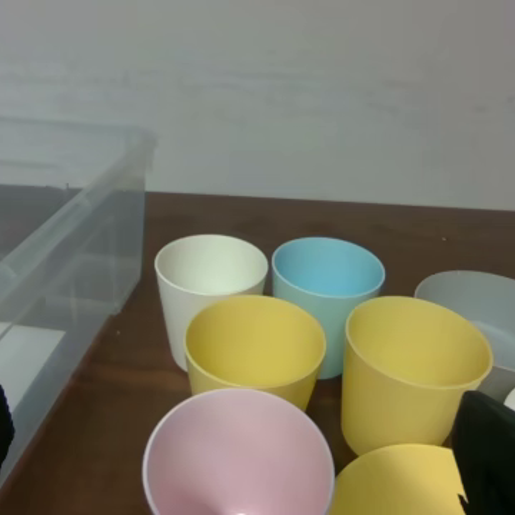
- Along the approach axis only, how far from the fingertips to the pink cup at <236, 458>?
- around 9.6 cm
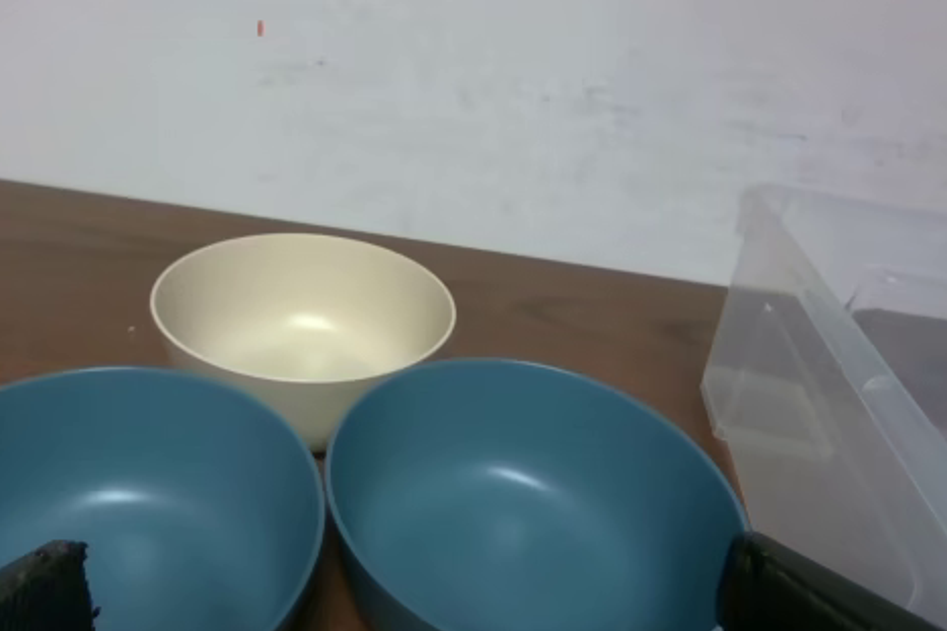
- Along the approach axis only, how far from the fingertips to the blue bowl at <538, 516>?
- around 18.8 cm
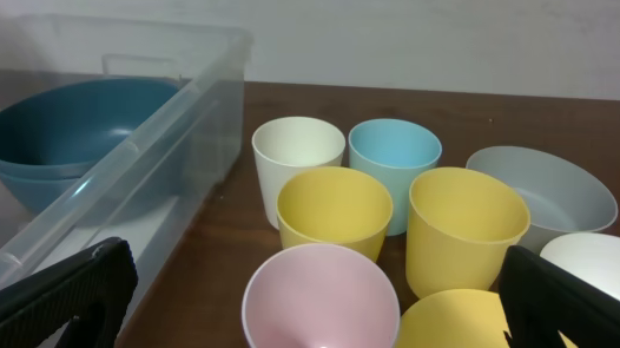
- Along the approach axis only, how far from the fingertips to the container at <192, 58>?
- around 33.8 cm
